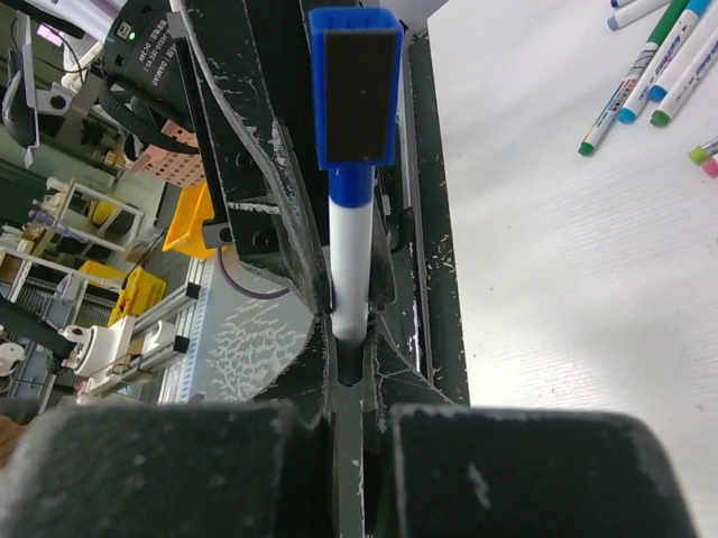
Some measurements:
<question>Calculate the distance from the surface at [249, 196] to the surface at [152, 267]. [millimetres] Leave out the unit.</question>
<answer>4116</answer>
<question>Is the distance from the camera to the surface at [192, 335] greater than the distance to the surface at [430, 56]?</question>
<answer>yes</answer>
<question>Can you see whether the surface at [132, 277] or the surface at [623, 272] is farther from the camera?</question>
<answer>surface at [132, 277]</answer>
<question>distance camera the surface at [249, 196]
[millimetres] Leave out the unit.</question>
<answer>163</answer>
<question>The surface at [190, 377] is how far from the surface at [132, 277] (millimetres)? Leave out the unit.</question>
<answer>3060</answer>
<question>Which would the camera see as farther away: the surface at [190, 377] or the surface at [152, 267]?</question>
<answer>surface at [152, 267]</answer>
